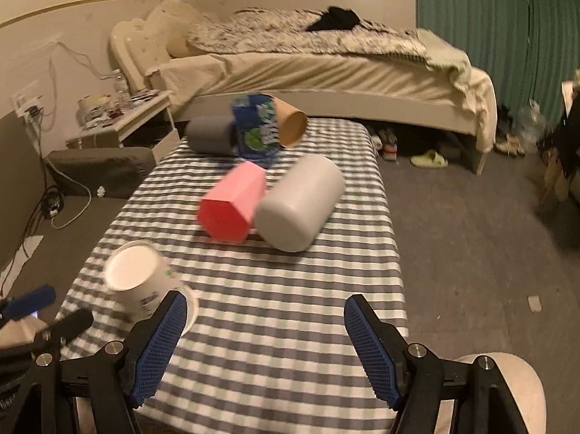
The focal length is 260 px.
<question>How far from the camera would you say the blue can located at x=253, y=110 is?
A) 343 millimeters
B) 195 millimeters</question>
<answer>A</answer>
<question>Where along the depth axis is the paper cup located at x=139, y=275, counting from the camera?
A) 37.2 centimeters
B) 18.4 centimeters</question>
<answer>B</answer>
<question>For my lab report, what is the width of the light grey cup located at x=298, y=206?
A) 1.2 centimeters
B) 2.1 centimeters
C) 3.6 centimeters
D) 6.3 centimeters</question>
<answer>D</answer>
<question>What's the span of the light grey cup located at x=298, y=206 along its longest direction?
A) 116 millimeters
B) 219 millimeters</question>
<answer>A</answer>
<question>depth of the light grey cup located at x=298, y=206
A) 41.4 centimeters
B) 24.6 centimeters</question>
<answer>B</answer>
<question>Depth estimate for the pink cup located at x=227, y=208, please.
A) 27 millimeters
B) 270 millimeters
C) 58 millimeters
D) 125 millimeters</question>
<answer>B</answer>
